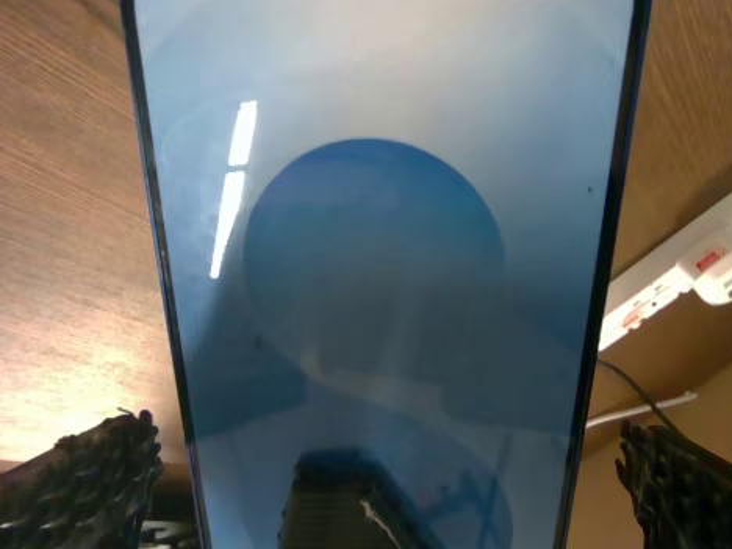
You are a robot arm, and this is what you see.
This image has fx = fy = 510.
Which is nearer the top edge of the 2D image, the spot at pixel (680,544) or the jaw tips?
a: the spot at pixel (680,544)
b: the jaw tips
b
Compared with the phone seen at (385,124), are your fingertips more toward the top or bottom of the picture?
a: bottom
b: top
a
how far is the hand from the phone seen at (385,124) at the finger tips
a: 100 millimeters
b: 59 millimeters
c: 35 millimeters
b
